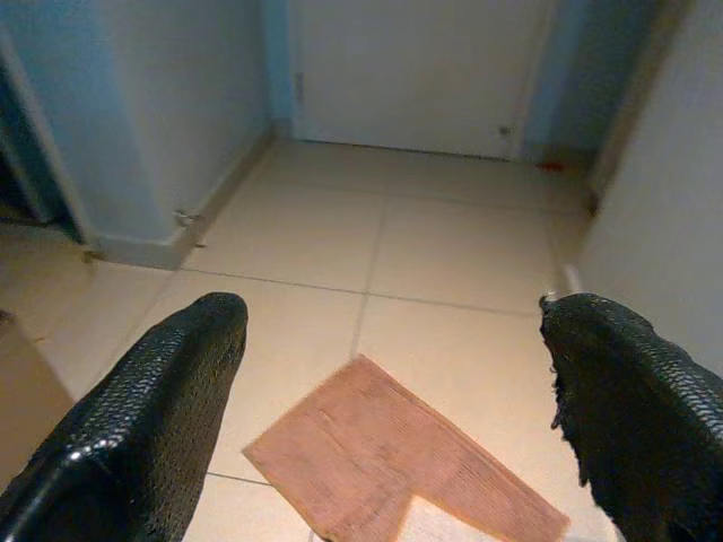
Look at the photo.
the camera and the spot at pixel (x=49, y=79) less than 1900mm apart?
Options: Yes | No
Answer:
Yes
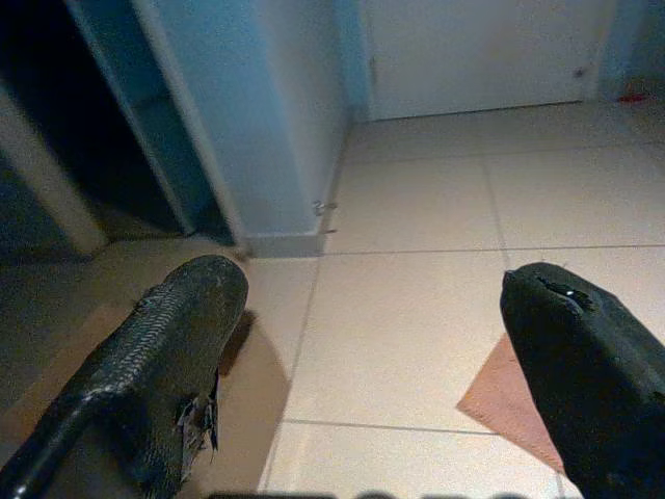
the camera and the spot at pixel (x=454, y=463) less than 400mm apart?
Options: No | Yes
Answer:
No
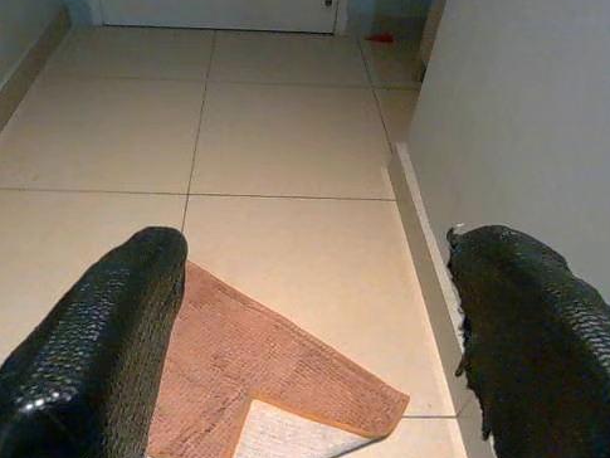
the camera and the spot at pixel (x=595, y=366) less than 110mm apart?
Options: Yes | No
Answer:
Yes
